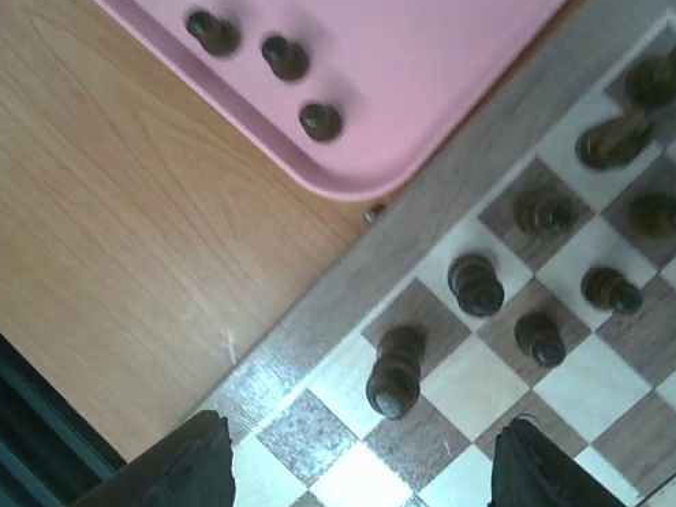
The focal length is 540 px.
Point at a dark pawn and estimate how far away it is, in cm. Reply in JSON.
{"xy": [395, 379], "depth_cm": 15.6}
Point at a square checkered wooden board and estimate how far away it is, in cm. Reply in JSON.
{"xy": [671, 399], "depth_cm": 19.1}
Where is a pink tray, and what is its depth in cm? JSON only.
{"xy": [410, 18], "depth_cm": 21.2}
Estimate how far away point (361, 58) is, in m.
0.216
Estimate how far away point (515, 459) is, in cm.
8.1
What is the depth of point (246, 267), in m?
0.235
